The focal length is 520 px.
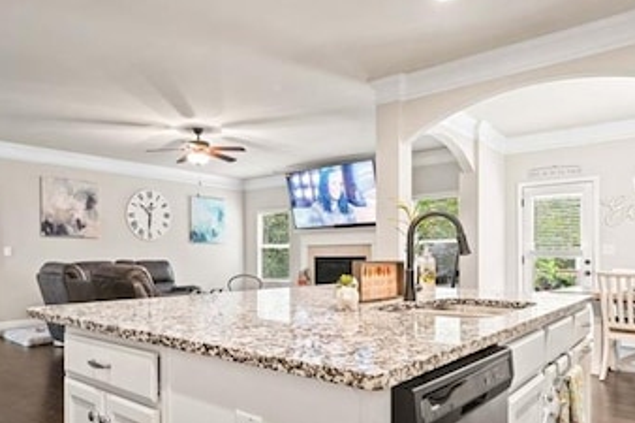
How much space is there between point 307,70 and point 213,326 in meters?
3.20

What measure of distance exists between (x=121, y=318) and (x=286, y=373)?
73 cm

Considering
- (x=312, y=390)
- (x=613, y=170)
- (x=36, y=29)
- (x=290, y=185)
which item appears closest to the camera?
(x=312, y=390)

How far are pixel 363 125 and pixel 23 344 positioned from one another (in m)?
4.63

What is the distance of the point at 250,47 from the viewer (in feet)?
12.4

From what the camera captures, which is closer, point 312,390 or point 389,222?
point 312,390

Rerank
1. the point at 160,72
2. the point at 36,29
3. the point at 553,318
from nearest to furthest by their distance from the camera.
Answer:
the point at 553,318, the point at 36,29, the point at 160,72

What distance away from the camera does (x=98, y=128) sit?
5897 mm

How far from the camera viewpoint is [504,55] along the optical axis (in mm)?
3970

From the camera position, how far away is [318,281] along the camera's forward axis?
28.4 ft

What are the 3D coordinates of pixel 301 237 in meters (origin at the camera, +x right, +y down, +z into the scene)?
(-0.31, 0.47, 8.96)

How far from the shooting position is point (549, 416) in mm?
1919

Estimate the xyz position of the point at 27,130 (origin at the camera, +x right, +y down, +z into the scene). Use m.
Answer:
(-3.45, -0.95, 5.92)

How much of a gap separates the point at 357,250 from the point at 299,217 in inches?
46.0

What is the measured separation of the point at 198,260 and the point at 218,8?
6516mm

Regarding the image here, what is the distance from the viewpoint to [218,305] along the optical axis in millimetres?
1991

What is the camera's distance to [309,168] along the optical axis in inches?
343

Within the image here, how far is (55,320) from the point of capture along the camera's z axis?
5.34 feet

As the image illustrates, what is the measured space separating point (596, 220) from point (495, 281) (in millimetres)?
1327

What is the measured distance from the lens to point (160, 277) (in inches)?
304

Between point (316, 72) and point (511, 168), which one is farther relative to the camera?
point (511, 168)

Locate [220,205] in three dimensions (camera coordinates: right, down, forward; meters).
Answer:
(-1.85, -0.09, 9.59)

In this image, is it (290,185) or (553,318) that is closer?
(553,318)
